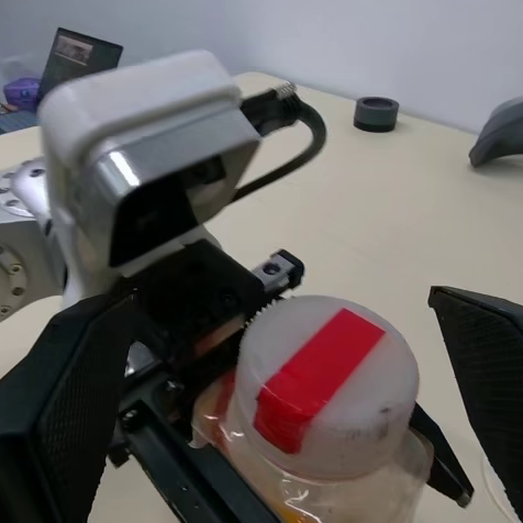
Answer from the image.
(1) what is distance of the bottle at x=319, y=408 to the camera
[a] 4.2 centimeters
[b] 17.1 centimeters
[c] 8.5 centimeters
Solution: [c]
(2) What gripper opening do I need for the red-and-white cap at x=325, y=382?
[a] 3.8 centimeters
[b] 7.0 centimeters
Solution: [a]
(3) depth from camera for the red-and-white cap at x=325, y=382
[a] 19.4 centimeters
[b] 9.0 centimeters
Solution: [b]
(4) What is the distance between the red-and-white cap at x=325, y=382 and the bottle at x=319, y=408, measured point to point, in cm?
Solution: 0.6 centimeters.
